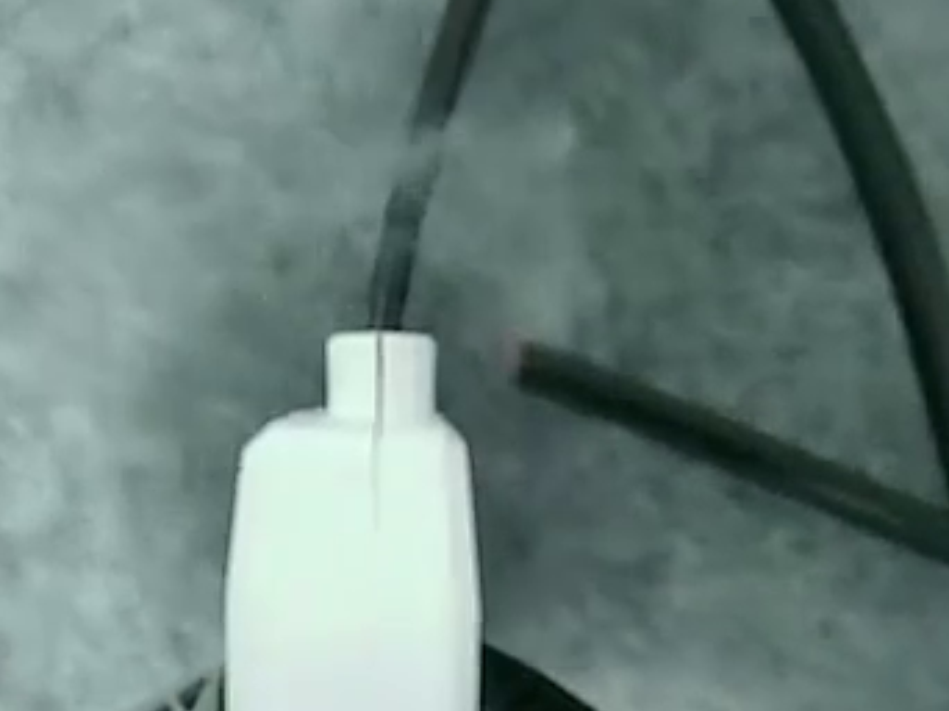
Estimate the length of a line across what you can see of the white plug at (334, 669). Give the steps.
Physical size ~ 2.1 cm
Endpoints: (226, 669), (478, 669)
Apparent size = 478 - 226 = 252 px
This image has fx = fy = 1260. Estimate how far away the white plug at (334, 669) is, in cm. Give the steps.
Depth = focal length * physical size / apparent size = 1260 * 2.1 / 252 = 10.5 cm
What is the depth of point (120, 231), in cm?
12.2
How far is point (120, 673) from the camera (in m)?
0.13
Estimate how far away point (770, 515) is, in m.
0.13
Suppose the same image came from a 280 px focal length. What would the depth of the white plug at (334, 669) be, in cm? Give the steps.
Depth = focal length * physical size / apparent size = 280 * 2.1 / 252 = 2.3 cm
